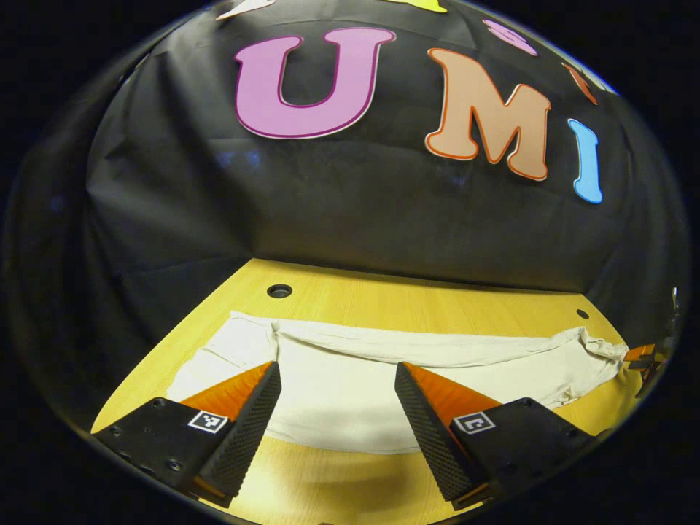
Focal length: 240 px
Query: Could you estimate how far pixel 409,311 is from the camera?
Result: 17.0 in
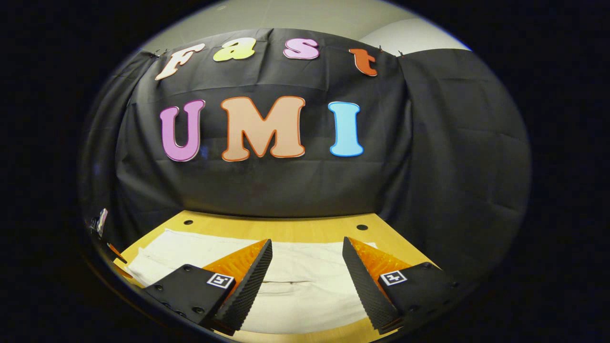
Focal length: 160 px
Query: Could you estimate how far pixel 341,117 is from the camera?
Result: 21.4 in
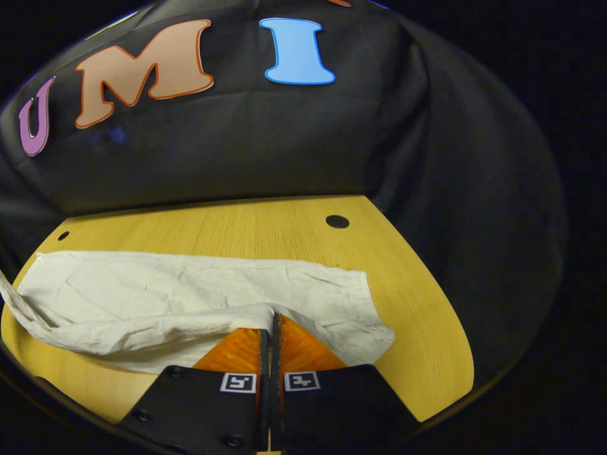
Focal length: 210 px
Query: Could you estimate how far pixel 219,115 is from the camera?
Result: 13.8 in
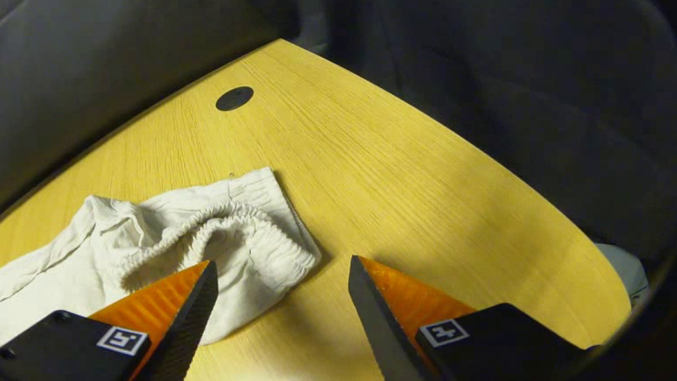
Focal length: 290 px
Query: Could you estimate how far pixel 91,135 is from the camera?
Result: 13.2 in
